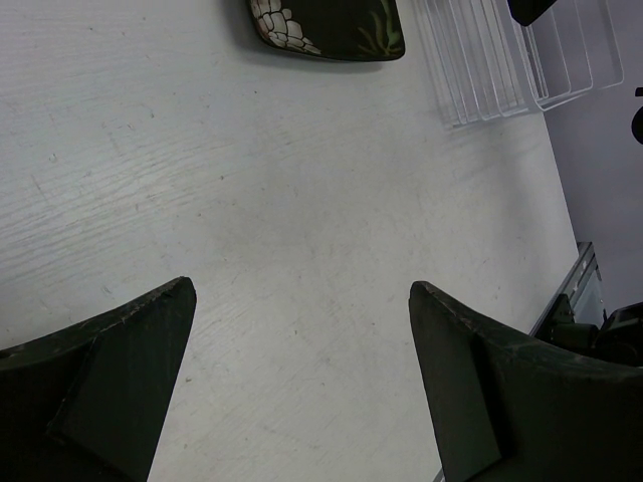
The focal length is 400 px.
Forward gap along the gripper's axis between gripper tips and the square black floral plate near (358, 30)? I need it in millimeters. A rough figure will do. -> 333 millimetres
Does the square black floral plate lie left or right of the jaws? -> right
